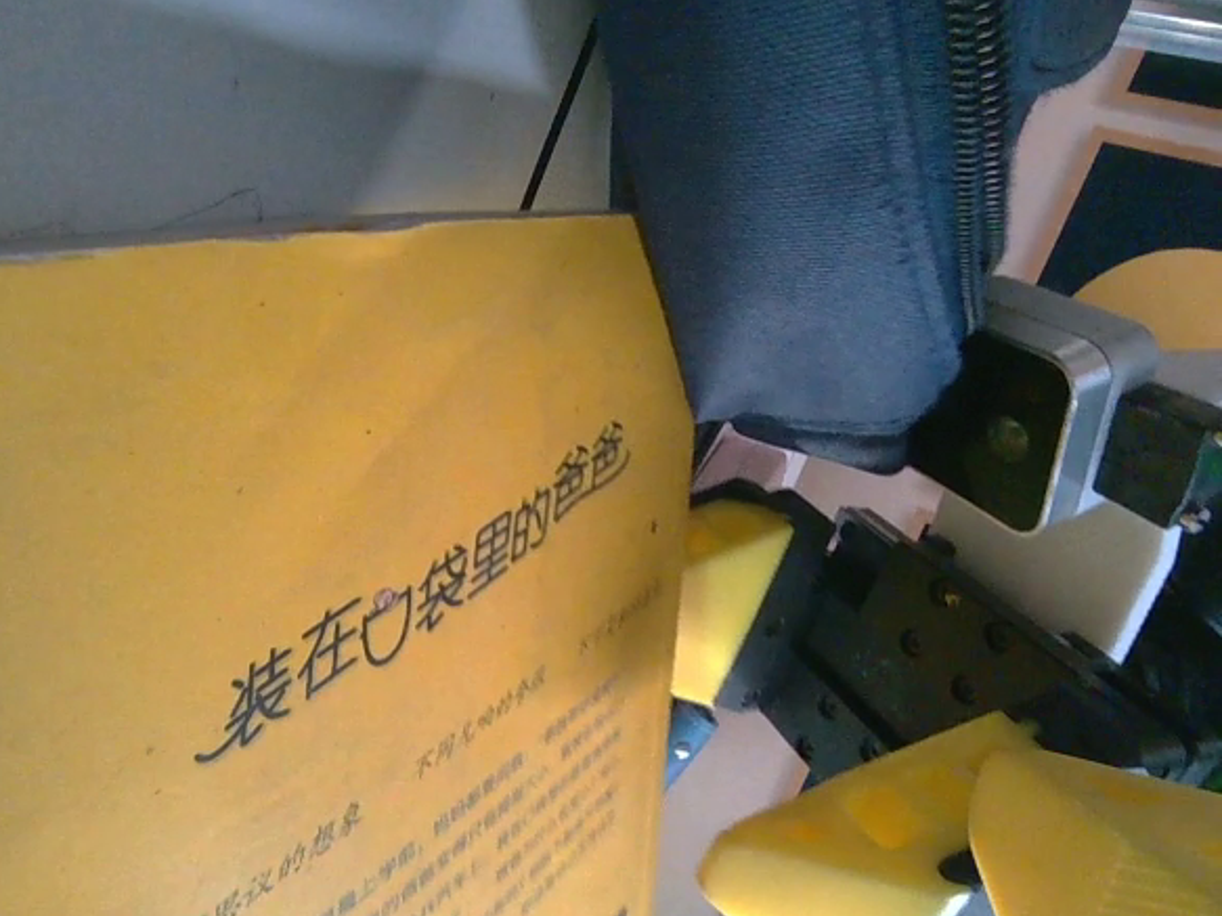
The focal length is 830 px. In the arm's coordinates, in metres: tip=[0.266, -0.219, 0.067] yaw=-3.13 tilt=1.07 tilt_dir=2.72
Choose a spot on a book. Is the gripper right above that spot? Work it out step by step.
Book: pixel (300, 608)
Going straight down, the gripper lands at: (372, 678)
Offset right in the image ≈ -0.004 m
Offset up in the image ≈ 0.016 m
Image right, in the arm's axes = (cos(yaw), sin(yaw)) = (cos(-3.13), sin(-3.13)) = (-1.000, -0.012)
Image up, in the arm's axes = (-sin(yaw), cos(yaw)) = (0.012, -1.000)
Move = offset right * image right + offset up * image up = -0.004 * (-1.000, -0.012) + 0.016 * (0.012, -1.000) = (0.004, -0.016) m
Goal = tip + move = (0.266, -0.219) + (0.004, -0.016) = (0.270, -0.235) m
Length of the move = sqrt(0.004^2 + (-0.016)^2) = 0.016 m
Lined up (within 0.02 m)? 0.016 < 0.02, so yes
